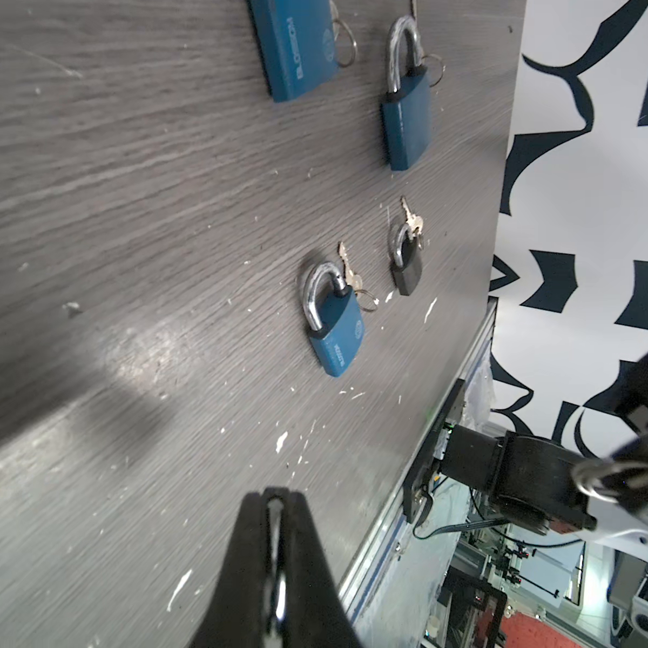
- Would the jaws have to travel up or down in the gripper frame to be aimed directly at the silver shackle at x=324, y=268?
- It's up.
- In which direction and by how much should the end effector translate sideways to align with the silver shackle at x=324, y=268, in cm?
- Around 2.9 cm to the right.
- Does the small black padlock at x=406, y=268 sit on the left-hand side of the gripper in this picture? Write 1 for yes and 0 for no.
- 0
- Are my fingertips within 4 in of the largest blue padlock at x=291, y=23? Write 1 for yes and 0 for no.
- 0
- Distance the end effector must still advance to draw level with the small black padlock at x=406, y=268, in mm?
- 182 mm from the fingertips.
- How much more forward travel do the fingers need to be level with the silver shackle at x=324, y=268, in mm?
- Still 109 mm.
